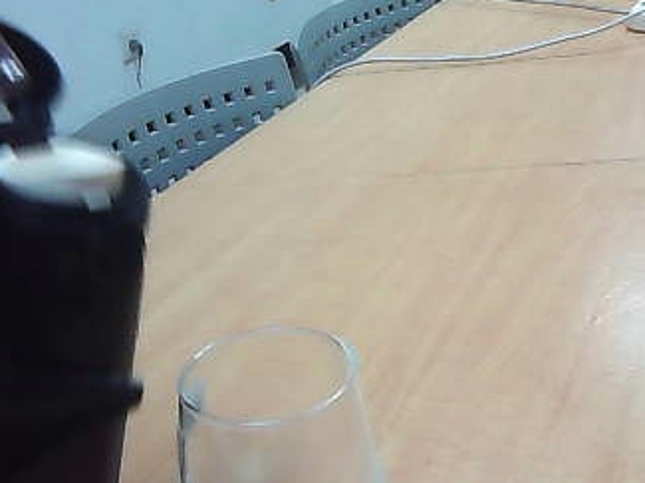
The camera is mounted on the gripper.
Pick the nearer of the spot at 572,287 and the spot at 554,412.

the spot at 554,412

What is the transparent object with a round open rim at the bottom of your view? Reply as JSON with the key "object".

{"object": "drinking glass"}

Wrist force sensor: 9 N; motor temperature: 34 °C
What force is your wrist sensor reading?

9 N

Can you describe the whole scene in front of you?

I see a long light-wood table with a clear glass near the front and a blurry black object at the left edge. Grey chairs with rows of square holes in their backs stand along the left side of the table, beside a pale wall. A white cable runs across the far part of the table.

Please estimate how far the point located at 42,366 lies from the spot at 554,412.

15.3 in

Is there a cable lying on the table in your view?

Yes, a cable lies across the far part of the table.

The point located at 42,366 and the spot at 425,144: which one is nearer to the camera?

the point located at 42,366

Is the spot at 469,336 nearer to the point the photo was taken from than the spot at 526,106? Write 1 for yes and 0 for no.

1

